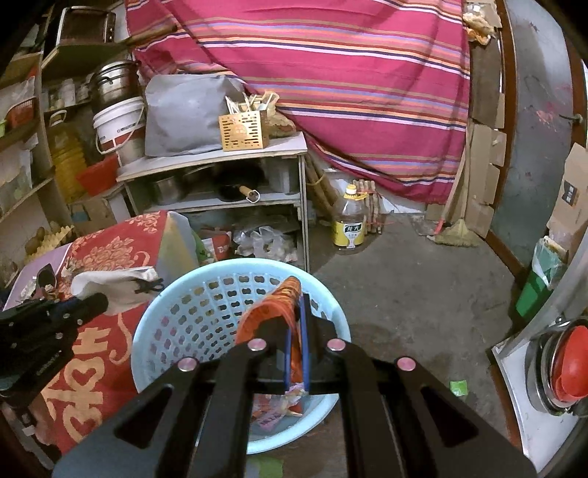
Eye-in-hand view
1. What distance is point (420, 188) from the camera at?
Maybe 116.5 centimeters.
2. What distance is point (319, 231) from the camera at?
Maybe 125.6 centimeters.
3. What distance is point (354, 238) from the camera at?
Maybe 104.5 centimeters.
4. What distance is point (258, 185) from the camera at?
Maybe 90.2 centimeters.
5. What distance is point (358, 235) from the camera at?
Maybe 104.5 centimeters.
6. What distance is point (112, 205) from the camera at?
Maybe 66.0 centimeters.
